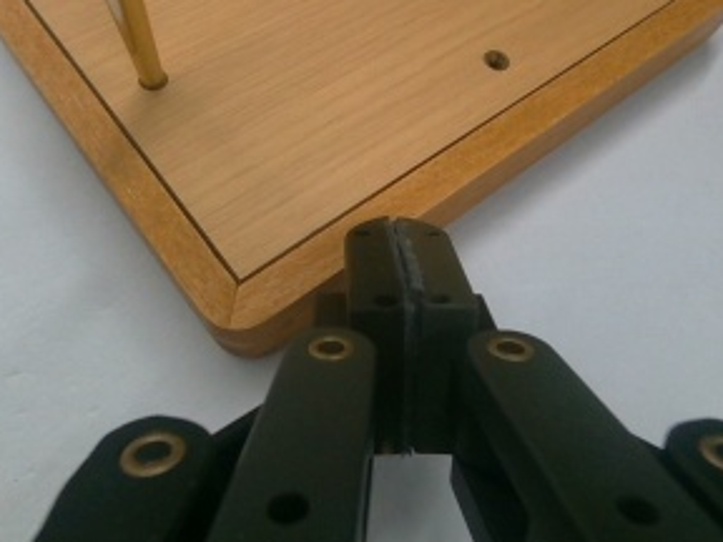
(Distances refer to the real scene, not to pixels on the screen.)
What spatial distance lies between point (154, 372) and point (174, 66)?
0.067 meters

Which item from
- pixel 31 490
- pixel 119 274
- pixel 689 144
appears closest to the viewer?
pixel 31 490

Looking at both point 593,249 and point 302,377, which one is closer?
point 302,377

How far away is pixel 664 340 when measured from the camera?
0.412ft

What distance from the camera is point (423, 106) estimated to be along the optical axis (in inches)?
4.86

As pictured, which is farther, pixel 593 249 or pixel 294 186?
pixel 593 249

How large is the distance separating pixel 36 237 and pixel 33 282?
0.011m

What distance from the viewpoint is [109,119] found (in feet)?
0.373

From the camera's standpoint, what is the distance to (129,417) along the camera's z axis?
0.352ft

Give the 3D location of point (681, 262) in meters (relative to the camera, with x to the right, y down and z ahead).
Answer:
(0.079, -0.002, 0.135)

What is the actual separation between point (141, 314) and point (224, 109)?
0.157 feet

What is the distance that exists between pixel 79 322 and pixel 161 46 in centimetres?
6.4

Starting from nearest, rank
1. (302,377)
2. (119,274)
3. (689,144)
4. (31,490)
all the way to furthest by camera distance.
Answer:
(302,377) → (31,490) → (119,274) → (689,144)

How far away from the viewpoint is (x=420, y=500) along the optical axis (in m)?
0.106

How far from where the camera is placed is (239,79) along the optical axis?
121 mm

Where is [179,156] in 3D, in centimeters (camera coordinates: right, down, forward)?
(-3.7, -2.3, 11.1)

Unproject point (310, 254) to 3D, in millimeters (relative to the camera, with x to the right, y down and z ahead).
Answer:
(-10, -3, 106)

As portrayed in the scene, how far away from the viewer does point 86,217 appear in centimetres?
12.5

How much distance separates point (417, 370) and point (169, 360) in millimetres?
59

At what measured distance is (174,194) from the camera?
0.360ft

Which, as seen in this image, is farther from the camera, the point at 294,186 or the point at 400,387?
the point at 294,186

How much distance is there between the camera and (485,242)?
0.132 m

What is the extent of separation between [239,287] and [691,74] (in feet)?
0.481
